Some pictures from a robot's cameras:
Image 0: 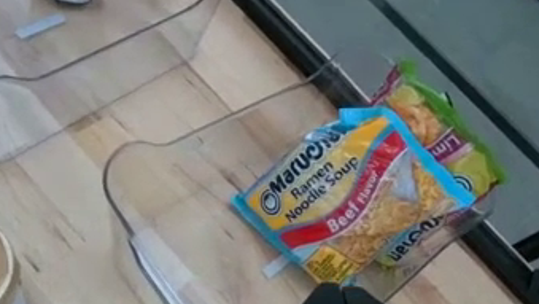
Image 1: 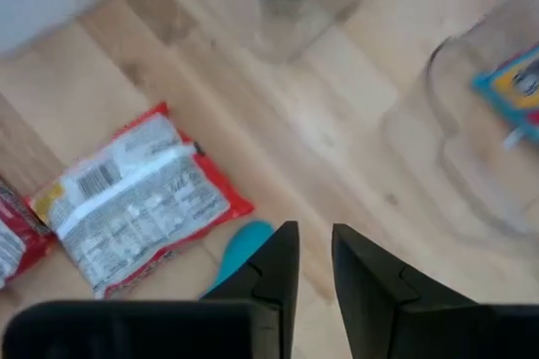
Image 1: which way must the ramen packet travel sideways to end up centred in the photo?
right
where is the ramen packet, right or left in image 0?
right
